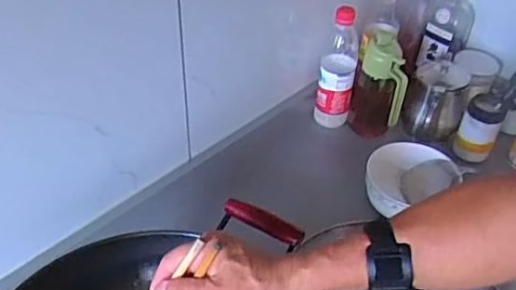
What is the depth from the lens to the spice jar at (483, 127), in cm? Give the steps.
Edges: (493, 92), (465, 163)
True span across the line of sight ~ 13.3 cm
Span in the image = sqrt((493 - 465)**2 + (163 - 92)**2) = 76 px
Focal length ~ 560 px
Depth = focal length * true span / span in the image = 560 * 13.3 / 76 = 98.0 cm
